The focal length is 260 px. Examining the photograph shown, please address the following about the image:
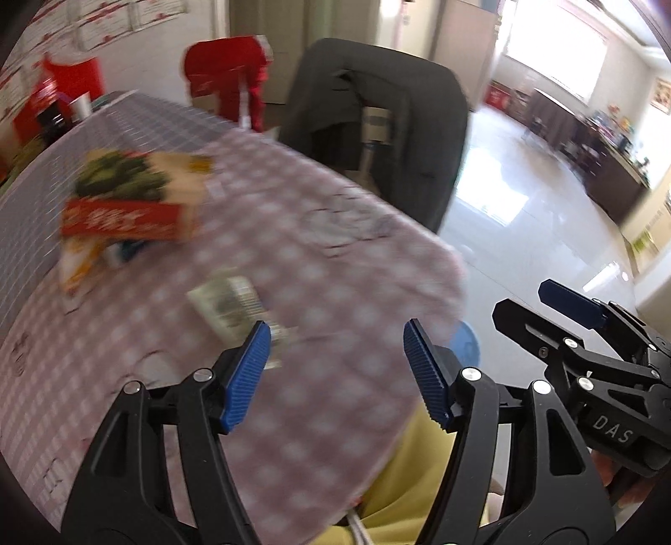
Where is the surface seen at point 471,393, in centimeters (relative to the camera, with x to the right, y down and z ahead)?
(4.1, 4.1, 6.3)

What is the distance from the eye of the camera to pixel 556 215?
151.1cm

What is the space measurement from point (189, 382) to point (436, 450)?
341mm

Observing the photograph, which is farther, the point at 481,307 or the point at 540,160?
the point at 540,160

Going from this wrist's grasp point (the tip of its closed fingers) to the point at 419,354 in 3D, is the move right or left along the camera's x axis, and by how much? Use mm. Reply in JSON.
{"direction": "right", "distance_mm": 32}

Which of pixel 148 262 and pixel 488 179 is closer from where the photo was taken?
pixel 148 262

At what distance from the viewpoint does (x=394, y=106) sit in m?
0.524

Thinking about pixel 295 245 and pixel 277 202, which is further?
pixel 277 202

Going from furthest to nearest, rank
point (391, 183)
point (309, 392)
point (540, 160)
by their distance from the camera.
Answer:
point (540, 160) → point (391, 183) → point (309, 392)

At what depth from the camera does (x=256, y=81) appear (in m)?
0.666

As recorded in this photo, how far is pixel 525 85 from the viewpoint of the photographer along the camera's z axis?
7.912ft

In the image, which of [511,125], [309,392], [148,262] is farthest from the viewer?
[511,125]

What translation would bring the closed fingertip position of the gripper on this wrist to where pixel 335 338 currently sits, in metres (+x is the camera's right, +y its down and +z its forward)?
(-0.001, 0.016, 0.028)

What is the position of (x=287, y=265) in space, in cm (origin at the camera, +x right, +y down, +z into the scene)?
(-3.7, 0.4, 18.7)

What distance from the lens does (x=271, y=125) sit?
175.7cm

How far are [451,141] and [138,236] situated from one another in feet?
1.827

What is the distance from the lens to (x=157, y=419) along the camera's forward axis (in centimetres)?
5.6

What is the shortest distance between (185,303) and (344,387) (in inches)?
4.86

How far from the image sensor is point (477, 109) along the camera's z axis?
2.576 metres

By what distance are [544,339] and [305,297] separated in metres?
0.145

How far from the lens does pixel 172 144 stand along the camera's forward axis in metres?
0.281

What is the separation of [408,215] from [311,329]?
1.820ft

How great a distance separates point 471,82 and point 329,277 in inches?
133.75

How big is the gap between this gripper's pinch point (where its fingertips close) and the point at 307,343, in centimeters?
3.6

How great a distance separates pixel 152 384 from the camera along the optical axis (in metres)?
0.124

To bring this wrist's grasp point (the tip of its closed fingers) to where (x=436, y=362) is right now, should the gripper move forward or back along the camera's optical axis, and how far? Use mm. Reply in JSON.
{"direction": "back", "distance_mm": 49}

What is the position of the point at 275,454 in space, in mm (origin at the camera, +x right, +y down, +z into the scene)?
(-35, 111, 113)
